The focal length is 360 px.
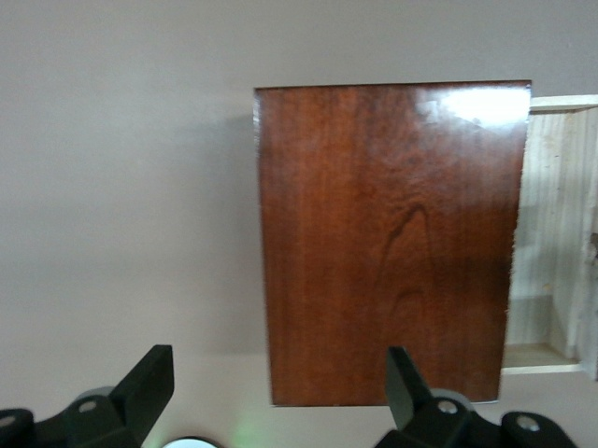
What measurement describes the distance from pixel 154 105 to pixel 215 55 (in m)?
0.119

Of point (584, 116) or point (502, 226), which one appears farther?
point (584, 116)

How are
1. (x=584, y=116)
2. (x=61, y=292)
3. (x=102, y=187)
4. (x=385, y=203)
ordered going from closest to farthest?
1. (x=385, y=203)
2. (x=584, y=116)
3. (x=102, y=187)
4. (x=61, y=292)

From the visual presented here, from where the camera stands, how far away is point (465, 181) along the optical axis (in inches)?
13.80

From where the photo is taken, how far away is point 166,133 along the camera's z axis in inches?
21.88

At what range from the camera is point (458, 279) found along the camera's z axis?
372 millimetres

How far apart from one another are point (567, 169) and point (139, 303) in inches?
25.89

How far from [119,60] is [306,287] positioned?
1.457 feet

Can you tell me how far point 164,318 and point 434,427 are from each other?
0.603 meters

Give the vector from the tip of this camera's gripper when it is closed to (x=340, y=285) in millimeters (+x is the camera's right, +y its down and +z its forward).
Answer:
(50, -3, 213)

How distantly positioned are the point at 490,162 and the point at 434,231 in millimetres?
83

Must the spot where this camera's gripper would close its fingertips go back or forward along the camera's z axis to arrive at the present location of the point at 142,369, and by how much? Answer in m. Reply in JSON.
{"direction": "back", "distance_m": 0.032}

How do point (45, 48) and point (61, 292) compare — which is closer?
point (45, 48)

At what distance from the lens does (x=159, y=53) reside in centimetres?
53.0

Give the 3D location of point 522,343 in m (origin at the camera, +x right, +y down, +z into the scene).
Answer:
(0.297, 0.155, 0.483)

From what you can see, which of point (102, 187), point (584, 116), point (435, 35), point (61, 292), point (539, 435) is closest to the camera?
point (539, 435)

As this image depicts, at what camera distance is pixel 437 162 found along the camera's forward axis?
34.7 centimetres

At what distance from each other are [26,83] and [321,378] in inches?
23.71

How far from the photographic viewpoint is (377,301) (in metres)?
0.380

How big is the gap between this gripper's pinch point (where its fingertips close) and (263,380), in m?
0.530

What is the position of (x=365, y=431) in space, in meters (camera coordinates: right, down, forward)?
(0.117, 0.375, 0.662)

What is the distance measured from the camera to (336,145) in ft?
1.137

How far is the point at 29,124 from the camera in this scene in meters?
0.558

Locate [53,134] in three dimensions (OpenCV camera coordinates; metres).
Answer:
(-0.388, -0.146, 0.561)

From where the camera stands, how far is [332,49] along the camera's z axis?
52.2 centimetres

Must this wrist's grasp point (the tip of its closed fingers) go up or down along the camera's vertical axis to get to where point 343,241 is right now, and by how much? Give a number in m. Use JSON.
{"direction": "up", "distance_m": 0.049}

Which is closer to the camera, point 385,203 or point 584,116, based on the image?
point 385,203
